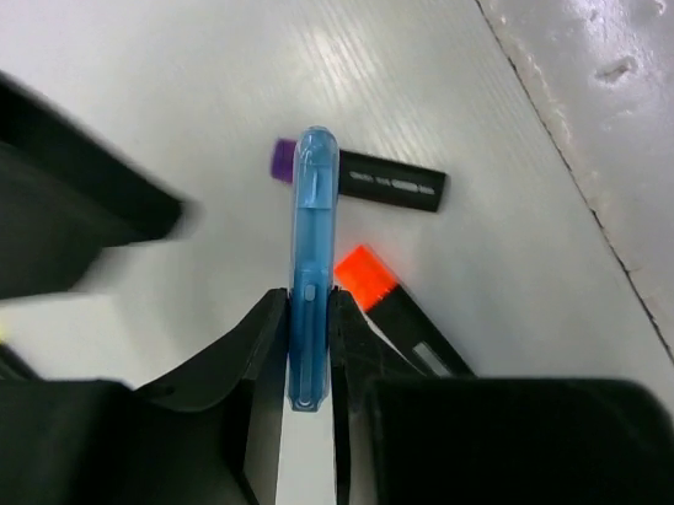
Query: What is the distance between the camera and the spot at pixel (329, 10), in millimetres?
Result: I'd say 289 mm.
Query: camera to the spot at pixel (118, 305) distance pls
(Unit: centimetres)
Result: Somewhere near 35.9 cm.
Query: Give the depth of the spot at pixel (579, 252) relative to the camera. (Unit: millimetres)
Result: Its depth is about 260 mm.
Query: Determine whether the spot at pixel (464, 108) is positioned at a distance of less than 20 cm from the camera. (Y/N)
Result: N.
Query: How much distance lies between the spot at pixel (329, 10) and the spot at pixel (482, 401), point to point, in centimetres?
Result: 30.1 cm or so.
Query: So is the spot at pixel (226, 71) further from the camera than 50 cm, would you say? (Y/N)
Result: N.
